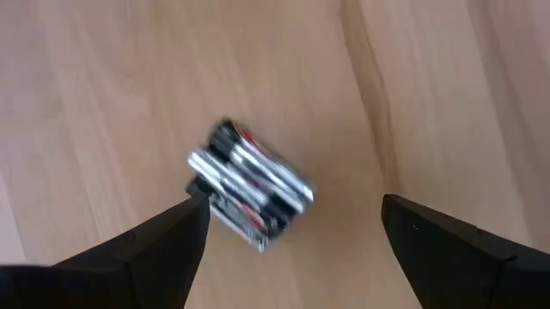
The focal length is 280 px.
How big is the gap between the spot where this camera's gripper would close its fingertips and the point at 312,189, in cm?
1.4

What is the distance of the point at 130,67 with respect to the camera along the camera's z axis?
0.133 metres

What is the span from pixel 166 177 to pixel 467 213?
0.132 meters

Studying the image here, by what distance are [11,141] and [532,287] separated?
214mm

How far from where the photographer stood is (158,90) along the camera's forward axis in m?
0.131

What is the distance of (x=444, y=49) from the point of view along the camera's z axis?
0.111 metres

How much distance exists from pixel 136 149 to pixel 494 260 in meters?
0.140

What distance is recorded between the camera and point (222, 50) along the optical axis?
126 millimetres

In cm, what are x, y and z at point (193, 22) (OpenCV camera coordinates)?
(-3.8, -6.2, 12.7)

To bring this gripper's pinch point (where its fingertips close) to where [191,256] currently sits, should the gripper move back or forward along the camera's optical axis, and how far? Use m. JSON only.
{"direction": "back", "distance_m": 0.023}

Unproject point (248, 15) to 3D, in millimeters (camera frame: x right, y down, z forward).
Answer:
(-13, -63, 123)

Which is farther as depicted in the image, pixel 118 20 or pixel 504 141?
pixel 118 20

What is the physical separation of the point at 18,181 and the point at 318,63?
0.166 metres

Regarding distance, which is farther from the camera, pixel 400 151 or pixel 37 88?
pixel 37 88

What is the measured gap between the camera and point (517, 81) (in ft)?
0.350

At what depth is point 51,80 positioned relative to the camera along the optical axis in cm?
14.1

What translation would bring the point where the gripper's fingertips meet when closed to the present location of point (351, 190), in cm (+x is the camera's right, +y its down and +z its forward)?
(2.2, -0.5, 0.9)

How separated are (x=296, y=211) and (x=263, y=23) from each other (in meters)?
0.083

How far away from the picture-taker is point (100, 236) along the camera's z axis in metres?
0.140

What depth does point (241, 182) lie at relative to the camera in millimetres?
113

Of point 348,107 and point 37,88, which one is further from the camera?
point 37,88

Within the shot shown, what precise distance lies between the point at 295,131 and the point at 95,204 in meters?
0.107

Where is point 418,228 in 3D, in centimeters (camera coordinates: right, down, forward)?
(4.3, 2.2, 8.4)

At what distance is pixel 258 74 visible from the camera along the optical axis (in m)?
0.123

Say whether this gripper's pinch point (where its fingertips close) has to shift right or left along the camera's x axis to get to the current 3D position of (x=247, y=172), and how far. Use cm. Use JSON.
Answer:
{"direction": "left", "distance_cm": 2.2}
